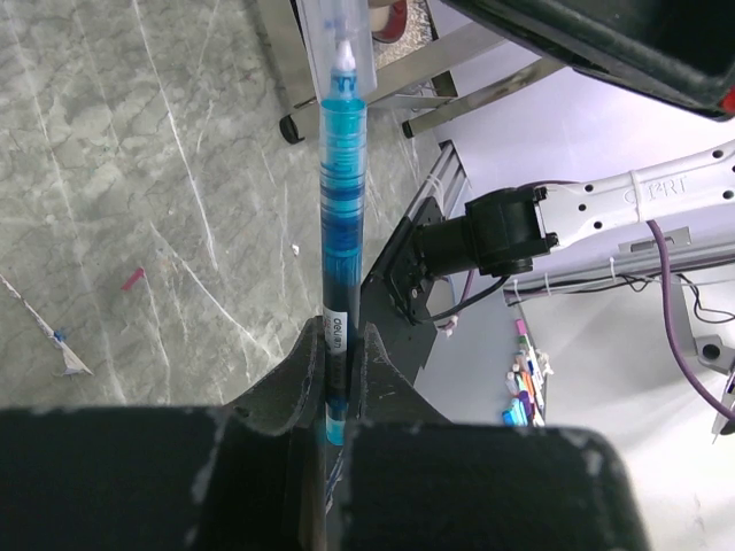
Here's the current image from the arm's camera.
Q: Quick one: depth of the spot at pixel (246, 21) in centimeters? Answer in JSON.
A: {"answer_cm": 35.7}
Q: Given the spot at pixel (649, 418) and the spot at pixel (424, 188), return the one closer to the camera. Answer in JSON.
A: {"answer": "spot at pixel (424, 188)"}
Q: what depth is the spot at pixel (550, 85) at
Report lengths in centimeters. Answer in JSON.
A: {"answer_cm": 65.3}
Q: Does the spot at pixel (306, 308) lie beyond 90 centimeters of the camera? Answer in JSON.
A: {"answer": false}
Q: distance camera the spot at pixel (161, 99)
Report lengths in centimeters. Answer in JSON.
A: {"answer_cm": 27.2}
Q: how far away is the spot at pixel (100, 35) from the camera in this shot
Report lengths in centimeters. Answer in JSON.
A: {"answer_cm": 24.6}
